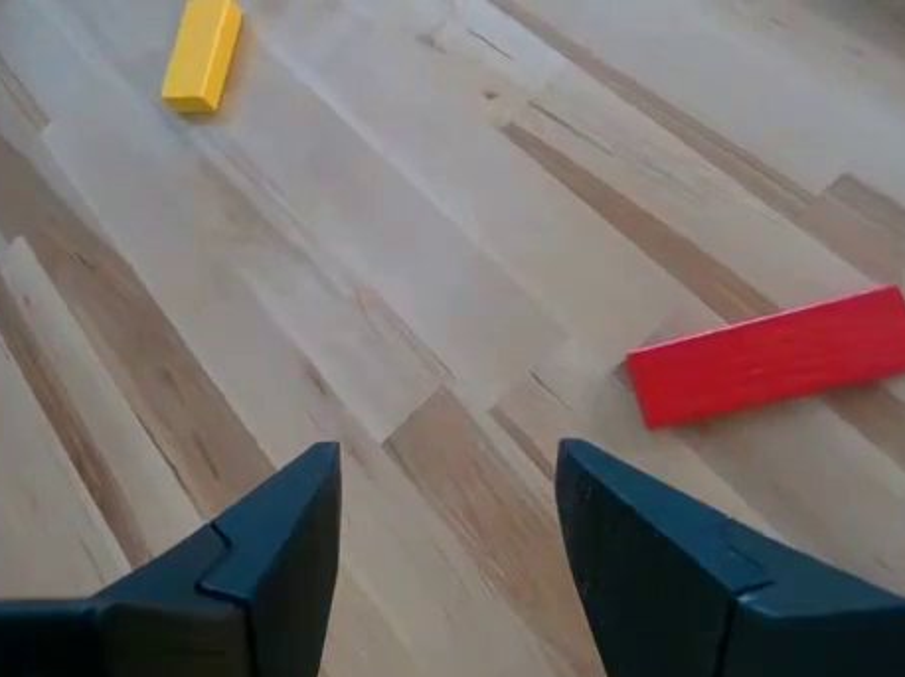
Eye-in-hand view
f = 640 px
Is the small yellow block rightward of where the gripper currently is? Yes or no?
no
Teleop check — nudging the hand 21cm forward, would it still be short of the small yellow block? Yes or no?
yes
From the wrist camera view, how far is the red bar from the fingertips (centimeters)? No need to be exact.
17cm
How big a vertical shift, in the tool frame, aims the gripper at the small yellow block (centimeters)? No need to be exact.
up by 9cm
